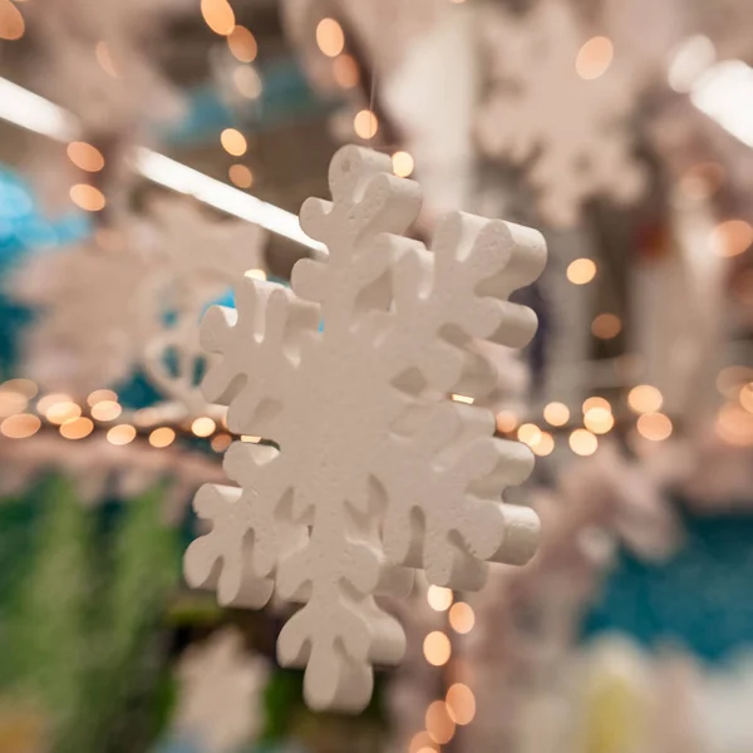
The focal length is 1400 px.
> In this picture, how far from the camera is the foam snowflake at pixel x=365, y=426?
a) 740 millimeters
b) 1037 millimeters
a) 740 millimeters
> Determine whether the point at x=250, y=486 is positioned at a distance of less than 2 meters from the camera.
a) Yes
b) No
a) Yes
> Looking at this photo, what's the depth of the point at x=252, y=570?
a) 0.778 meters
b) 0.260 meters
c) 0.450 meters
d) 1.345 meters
a) 0.778 meters
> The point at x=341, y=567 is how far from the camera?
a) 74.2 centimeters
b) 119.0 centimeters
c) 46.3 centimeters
a) 74.2 centimeters
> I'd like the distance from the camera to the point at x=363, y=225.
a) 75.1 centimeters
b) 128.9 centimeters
a) 75.1 centimeters
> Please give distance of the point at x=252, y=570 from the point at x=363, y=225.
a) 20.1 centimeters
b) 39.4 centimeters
a) 20.1 centimeters
